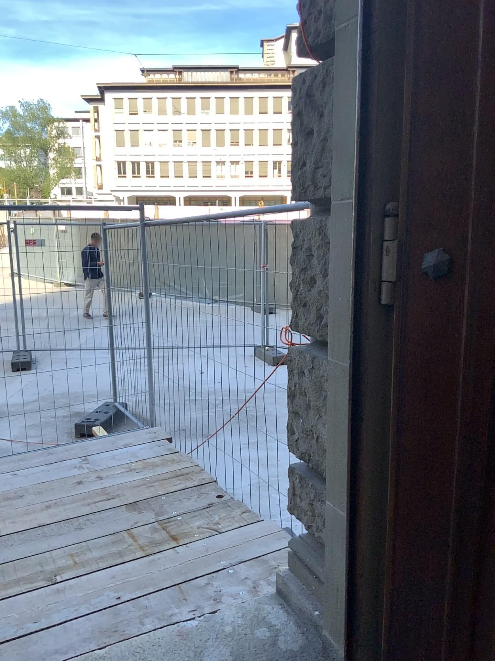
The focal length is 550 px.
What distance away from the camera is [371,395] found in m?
1.34

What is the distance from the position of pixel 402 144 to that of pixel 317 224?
0.74m

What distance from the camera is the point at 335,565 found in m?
1.89

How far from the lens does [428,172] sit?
116 cm

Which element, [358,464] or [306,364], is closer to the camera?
[358,464]

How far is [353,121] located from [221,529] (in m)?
2.29

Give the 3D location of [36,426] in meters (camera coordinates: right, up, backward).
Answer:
(-1.69, -0.82, -4.40)

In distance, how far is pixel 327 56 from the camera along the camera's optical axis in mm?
1748

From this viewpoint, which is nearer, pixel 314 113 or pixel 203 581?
pixel 314 113

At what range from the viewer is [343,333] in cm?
167

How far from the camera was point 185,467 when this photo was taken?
3641mm

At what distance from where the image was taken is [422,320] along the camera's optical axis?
3.95 ft

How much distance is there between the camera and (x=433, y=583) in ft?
4.16

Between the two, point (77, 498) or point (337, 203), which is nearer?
point (337, 203)

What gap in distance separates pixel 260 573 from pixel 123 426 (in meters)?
2.35

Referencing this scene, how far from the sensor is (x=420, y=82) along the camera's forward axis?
1146 mm

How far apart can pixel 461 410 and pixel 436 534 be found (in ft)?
0.99

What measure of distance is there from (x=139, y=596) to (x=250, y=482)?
180 cm

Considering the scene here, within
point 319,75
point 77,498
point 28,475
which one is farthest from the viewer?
point 28,475

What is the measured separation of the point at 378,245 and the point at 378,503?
2.10 feet

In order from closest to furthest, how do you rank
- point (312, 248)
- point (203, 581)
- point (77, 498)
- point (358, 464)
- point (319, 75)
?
point (358, 464), point (319, 75), point (312, 248), point (203, 581), point (77, 498)

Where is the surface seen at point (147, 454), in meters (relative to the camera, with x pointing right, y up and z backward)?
(-0.71, -0.94, -3.94)

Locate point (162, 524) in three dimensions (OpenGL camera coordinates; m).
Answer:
(-0.46, -1.09, -2.98)
